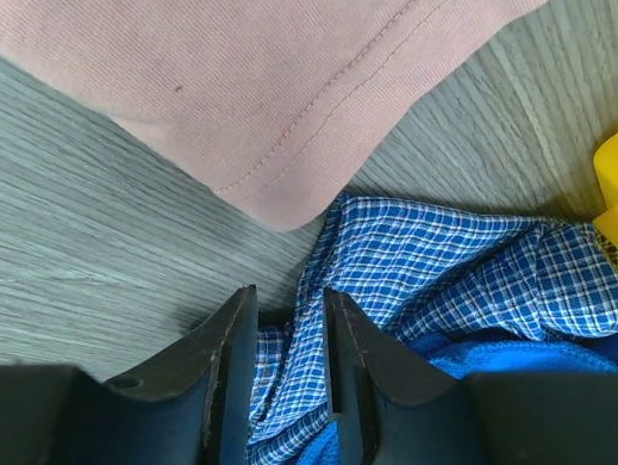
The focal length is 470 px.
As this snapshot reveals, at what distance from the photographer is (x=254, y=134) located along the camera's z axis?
0.120 meters

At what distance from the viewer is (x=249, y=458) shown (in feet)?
0.754

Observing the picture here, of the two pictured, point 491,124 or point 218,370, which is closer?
point 218,370

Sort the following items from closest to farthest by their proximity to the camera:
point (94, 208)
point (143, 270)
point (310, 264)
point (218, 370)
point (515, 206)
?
point (218, 370), point (94, 208), point (143, 270), point (310, 264), point (515, 206)

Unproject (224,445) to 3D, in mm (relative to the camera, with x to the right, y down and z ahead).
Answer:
(-15, 38, 82)

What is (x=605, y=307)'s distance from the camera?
0.173m

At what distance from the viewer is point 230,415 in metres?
0.088

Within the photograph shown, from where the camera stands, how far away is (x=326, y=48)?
0.376ft

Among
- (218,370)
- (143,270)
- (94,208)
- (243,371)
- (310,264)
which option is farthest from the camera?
(310,264)

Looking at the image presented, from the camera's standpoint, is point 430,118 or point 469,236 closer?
point 430,118

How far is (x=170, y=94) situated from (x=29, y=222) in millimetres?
57

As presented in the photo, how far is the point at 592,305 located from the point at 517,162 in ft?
0.198

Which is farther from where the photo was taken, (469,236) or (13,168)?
(469,236)

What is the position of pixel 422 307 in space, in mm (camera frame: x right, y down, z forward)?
(49, 32, 202)

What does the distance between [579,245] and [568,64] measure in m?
0.073

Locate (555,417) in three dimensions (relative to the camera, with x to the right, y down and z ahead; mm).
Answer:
(17, 13, 32)

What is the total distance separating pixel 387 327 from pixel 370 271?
0.154ft

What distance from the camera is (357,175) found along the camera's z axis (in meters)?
0.154

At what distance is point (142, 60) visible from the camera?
10.0 cm

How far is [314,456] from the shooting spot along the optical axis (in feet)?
0.706

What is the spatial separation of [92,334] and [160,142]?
92mm

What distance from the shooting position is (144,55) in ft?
0.325

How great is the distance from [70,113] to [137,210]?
3.5 cm
